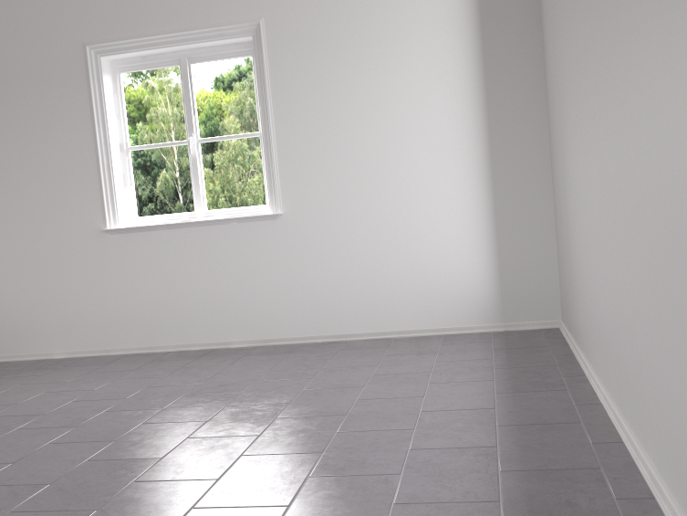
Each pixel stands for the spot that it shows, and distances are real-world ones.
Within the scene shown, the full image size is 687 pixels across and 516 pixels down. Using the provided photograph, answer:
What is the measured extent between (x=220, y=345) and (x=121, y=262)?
0.88 m

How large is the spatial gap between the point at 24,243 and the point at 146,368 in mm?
1455

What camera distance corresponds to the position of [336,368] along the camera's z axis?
171 inches

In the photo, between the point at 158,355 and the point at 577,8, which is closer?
the point at 577,8

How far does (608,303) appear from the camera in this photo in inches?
116

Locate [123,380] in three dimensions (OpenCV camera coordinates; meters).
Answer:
(-1.25, 0.69, 4.55)

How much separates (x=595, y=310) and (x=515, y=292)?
1.71 metres

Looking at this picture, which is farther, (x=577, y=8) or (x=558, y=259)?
(x=558, y=259)

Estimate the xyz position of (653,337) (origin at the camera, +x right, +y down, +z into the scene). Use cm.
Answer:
(82, 21, 214)

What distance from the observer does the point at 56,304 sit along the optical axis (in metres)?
5.57

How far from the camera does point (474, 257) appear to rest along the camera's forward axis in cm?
506

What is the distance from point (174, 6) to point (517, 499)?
410 cm

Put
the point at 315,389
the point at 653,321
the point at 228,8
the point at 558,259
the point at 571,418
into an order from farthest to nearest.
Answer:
the point at 228,8, the point at 558,259, the point at 315,389, the point at 571,418, the point at 653,321

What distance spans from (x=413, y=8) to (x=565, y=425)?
9.85ft

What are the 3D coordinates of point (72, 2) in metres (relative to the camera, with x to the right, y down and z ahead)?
(-1.80, -1.69, 5.38)

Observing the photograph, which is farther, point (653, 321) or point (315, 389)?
point (315, 389)

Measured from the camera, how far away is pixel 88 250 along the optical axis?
216 inches

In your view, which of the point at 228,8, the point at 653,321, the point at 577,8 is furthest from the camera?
the point at 228,8

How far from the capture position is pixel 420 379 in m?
3.89

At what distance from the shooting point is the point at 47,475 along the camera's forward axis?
2.87m

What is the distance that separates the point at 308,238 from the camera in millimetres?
5228

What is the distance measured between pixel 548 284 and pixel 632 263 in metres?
2.66

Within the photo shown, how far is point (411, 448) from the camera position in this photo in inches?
110
